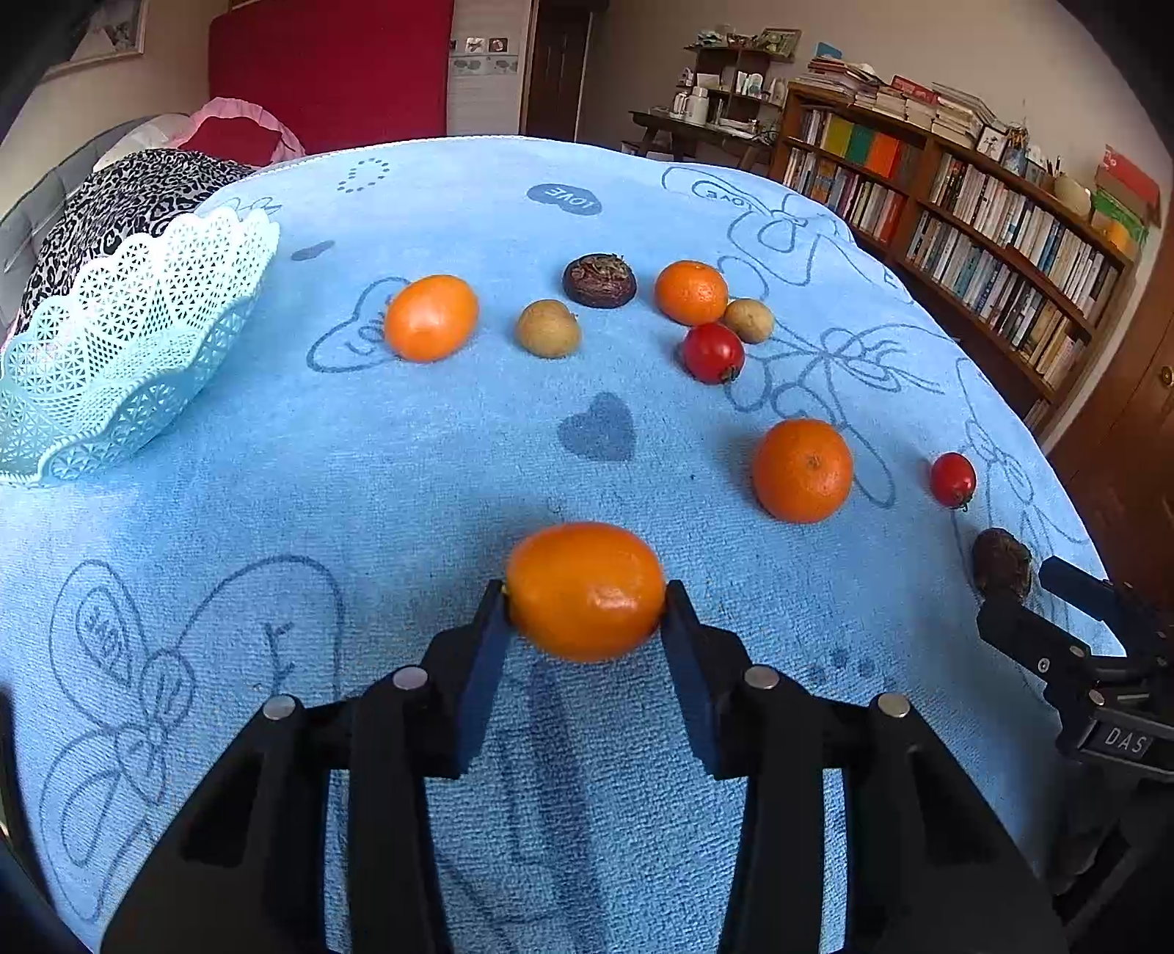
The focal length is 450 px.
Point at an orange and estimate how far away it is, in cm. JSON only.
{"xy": [585, 588], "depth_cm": 10.1}
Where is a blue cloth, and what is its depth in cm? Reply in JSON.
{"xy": [328, 511], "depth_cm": 13.4}
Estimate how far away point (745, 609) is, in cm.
13.3
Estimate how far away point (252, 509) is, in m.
0.129
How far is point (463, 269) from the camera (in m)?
0.237
